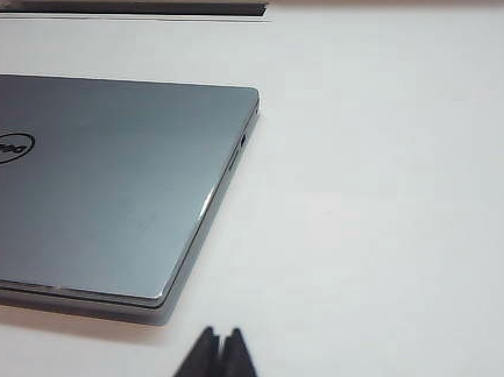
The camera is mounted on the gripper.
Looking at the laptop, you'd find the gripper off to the right in this shot.
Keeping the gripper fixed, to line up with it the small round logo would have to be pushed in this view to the right.
